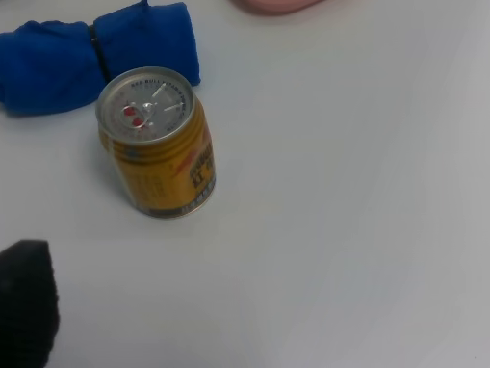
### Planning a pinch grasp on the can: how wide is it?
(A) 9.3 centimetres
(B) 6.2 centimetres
B

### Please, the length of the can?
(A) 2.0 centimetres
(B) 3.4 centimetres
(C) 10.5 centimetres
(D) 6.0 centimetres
C

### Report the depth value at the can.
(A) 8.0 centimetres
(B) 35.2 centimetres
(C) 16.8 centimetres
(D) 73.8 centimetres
B

